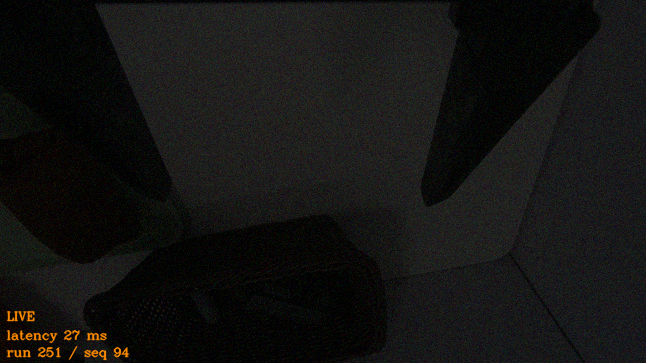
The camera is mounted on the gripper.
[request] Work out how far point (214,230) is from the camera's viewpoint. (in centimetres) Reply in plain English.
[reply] Point (214,230) sits about 40.4 cm away.
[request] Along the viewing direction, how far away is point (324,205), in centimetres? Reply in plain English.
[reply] 40.0 cm, roughly.
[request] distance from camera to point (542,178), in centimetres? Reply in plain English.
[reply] The depth is 40.9 cm.
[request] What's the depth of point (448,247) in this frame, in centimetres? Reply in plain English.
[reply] I'd estimate 48.0 cm.
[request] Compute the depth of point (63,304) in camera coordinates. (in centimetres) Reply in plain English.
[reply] I'd estimate 46.4 cm.
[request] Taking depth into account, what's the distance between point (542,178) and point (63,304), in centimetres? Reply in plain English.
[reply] Roughly 65.2 cm.
